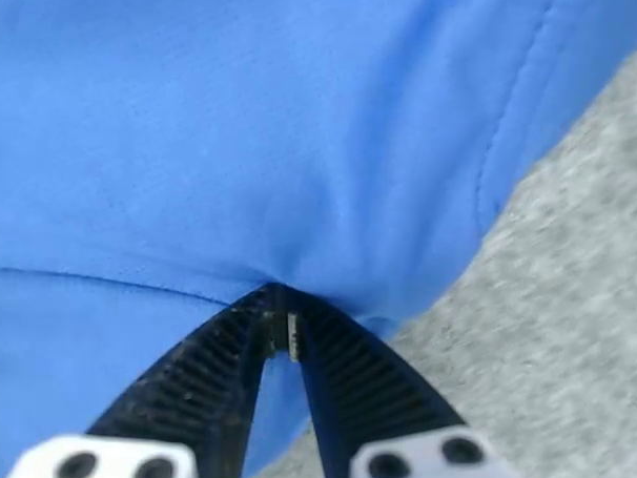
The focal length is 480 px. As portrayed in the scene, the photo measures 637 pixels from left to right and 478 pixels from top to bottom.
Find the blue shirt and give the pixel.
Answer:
(217, 125)

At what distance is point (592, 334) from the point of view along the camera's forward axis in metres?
0.136

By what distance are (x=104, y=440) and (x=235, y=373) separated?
2.7 centimetres

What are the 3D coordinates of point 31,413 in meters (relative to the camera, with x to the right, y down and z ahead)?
(-0.078, 0.048, 0.130)

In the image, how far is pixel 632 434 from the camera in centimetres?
15.3

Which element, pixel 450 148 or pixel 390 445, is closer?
pixel 390 445

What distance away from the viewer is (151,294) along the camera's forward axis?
123mm

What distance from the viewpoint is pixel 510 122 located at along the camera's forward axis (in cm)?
10.8

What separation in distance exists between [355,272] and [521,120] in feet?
0.171

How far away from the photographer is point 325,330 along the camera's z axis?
0.111 metres

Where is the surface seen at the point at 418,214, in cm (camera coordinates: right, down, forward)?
(2.4, -0.6, 11.5)

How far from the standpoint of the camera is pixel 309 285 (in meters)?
0.124

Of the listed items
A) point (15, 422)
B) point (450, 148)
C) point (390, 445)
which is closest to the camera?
point (390, 445)

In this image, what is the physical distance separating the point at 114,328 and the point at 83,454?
0.054 metres

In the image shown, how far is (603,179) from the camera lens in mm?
117

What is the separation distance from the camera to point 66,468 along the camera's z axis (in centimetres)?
7.3

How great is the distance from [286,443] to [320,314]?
0.158ft

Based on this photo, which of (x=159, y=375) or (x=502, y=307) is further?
(x=502, y=307)
